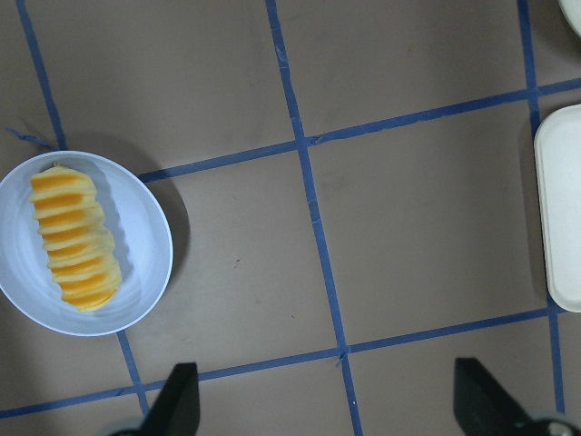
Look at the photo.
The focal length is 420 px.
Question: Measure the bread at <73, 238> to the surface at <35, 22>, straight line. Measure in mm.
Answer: 220

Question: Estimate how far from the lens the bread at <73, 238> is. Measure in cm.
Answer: 42.0

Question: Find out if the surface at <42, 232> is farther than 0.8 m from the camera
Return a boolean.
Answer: False

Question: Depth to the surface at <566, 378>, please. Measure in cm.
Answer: 48.5

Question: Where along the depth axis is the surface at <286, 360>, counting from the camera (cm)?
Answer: 48.9

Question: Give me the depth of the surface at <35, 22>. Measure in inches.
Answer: 16.5

